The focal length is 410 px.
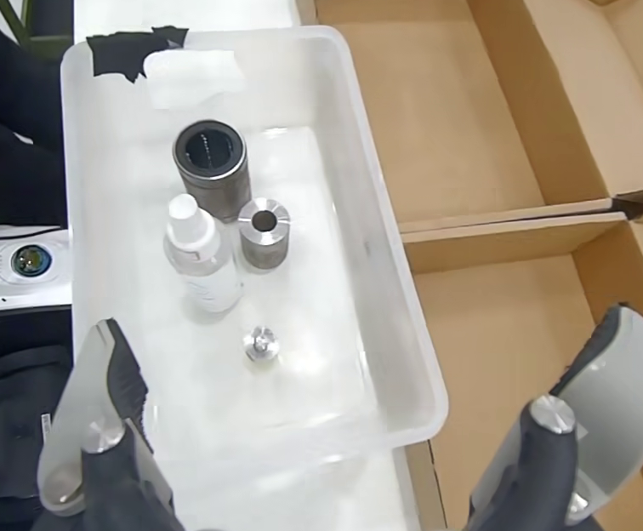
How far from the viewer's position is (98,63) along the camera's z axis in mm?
300

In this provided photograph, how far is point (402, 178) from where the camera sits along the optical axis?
1.271ft

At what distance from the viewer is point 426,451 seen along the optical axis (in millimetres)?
281

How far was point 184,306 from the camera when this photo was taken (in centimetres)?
33.0

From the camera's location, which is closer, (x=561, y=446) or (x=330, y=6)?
(x=561, y=446)

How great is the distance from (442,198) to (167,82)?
0.251 metres

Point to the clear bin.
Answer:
(361, 142)

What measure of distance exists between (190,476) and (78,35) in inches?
16.73

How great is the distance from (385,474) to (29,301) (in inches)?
20.24

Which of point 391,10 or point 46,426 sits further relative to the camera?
point 46,426

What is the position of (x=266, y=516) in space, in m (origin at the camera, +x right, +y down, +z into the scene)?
(-0.041, 0.180, 0.281)

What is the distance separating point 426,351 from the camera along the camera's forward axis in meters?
0.235

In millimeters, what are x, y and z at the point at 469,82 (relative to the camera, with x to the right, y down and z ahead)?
(158, -197, 437)

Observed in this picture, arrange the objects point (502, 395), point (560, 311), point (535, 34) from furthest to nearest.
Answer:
point (535, 34) > point (560, 311) > point (502, 395)

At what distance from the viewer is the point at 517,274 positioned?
0.364m

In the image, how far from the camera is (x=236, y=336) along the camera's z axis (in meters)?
0.326

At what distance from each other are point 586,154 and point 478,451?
0.891 feet

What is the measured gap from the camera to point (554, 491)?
0.216ft
